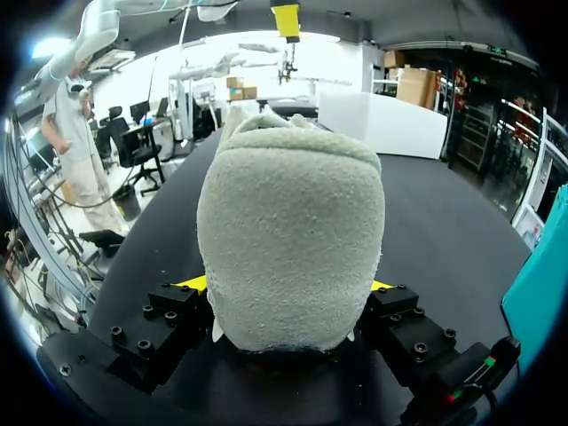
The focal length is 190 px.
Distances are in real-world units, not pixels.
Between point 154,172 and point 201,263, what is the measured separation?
2432 mm

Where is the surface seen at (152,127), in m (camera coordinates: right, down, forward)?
(-1.240, -0.764, 1.321)

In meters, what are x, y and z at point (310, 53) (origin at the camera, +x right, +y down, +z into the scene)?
(0.582, -3.501, 3.148)

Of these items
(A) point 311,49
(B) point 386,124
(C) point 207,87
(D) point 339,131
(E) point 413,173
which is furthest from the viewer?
(C) point 207,87

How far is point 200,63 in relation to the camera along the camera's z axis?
1253 mm

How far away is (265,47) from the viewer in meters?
1.122

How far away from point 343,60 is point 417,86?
6.797 feet

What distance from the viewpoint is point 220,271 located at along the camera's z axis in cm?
6.0

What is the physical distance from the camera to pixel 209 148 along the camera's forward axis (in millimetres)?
418

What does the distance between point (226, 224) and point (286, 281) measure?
0.026 metres

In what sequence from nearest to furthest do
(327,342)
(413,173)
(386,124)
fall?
(327,342), (413,173), (386,124)

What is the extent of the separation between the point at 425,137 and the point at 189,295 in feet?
1.893

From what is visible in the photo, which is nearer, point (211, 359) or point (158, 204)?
point (211, 359)

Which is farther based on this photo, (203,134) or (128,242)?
(203,134)

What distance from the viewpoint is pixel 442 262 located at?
5.50 inches

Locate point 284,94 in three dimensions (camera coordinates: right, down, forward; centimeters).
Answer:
(0.1, -252.2, 360.6)

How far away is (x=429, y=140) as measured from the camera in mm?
385

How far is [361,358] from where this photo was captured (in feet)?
0.276

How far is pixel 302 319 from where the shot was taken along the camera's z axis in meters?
0.057

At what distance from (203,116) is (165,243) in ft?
14.190

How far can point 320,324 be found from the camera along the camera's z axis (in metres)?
0.058

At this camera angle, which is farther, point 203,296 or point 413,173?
point 413,173

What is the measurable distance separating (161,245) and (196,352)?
0.118m
